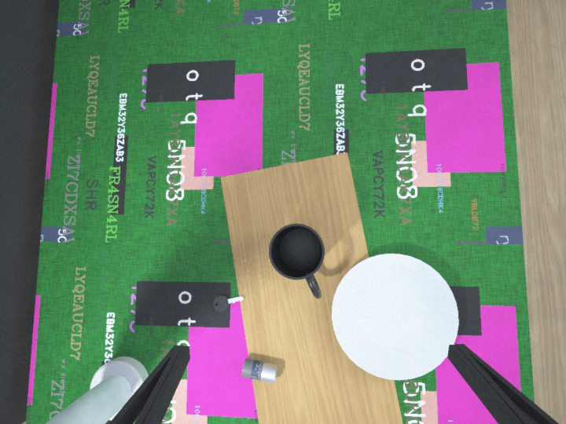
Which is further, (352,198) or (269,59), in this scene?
(269,59)

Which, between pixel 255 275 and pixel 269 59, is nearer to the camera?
pixel 255 275

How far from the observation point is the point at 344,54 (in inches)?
20.18

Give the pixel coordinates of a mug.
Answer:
(298, 254)

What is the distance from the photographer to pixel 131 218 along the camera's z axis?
52.0 centimetres

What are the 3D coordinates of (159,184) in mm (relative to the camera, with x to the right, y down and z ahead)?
(-212, -47, 521)

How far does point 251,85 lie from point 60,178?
37.7 centimetres

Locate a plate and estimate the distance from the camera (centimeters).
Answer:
(395, 316), 46.0 centimeters

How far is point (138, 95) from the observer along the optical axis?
0.540 m

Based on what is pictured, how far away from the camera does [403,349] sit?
0.453 metres

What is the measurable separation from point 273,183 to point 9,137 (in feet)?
1.537

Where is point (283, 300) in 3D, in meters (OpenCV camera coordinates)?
(0.001, 0.140, 0.482)

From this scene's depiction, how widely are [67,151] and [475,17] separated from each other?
0.735 meters

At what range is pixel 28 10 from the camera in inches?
22.22

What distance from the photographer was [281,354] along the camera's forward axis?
0.474 m

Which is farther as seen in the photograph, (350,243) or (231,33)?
(231,33)

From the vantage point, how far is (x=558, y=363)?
1.060 meters

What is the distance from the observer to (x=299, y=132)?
507 millimetres

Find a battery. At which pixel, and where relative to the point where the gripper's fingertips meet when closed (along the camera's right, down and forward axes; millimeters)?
[259, 371], offset (-46, 192, 354)

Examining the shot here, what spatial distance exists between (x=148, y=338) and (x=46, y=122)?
470 mm

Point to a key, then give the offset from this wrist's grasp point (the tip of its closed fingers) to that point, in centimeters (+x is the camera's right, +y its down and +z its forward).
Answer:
(225, 302), offset (-10.4, 10.1, 39.0)
